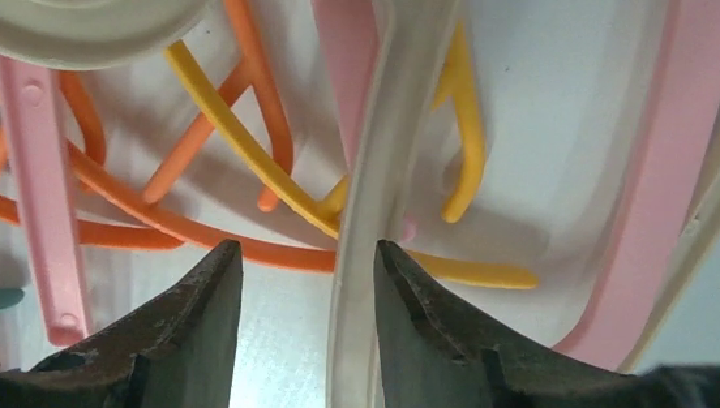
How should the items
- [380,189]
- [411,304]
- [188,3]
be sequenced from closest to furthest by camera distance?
[411,304] → [188,3] → [380,189]

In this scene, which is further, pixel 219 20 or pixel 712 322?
pixel 712 322

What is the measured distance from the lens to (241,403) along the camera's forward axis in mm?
223

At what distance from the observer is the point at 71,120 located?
17.8 cm

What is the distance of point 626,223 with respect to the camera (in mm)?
164

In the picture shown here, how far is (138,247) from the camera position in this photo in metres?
0.18

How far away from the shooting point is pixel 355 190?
0.16m

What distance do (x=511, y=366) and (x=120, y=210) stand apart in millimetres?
150

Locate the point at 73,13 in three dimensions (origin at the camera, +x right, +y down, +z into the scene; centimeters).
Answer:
(-6.3, -4.2, 11.7)

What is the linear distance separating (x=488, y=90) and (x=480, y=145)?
17 mm

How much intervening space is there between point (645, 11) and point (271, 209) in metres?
0.12

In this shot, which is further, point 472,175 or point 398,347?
point 472,175

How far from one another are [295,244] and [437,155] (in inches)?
2.23

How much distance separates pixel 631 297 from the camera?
0.17 m

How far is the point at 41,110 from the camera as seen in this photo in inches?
6.00

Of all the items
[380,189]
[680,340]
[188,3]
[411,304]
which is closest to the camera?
[411,304]

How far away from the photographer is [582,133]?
176 mm

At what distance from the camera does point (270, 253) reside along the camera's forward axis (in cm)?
18.6

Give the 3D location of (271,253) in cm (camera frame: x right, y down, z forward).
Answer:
(-3.0, 1.6, 18.7)

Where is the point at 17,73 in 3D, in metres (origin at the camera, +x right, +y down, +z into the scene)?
(-0.095, -0.036, 0.146)

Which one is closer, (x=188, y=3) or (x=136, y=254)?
(x=188, y=3)

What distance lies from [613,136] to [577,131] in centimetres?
1.1
